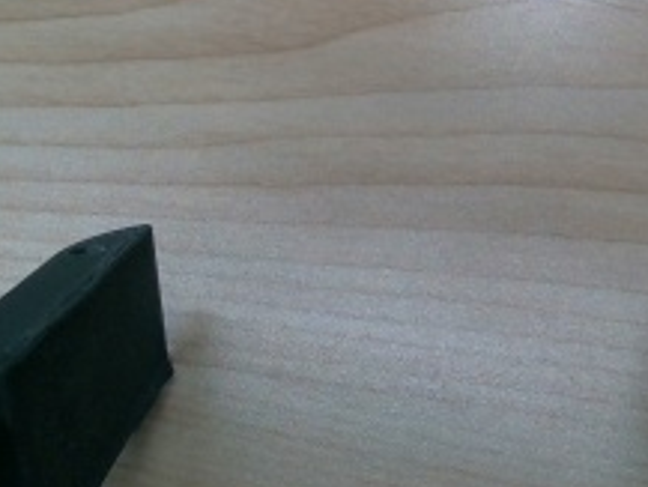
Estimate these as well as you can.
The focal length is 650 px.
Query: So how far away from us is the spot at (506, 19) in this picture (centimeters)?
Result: It's about 12.8 centimeters away.
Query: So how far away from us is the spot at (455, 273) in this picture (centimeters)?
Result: It's about 10.5 centimeters away.
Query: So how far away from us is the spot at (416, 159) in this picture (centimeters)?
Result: It's about 11.5 centimeters away.
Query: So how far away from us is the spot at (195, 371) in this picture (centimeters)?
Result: It's about 10.3 centimeters away.
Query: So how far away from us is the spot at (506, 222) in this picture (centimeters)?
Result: It's about 10.8 centimeters away.
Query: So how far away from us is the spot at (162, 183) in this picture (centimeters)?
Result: It's about 11.8 centimeters away.
